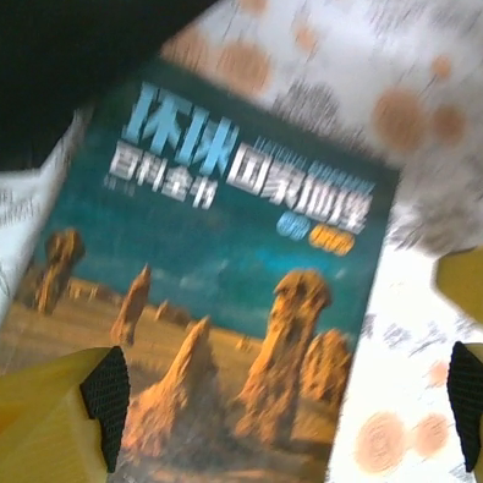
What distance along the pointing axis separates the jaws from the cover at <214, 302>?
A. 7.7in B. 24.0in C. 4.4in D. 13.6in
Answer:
C
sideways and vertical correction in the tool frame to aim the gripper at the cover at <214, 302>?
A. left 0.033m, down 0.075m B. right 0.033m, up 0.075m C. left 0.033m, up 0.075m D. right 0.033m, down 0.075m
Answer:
A
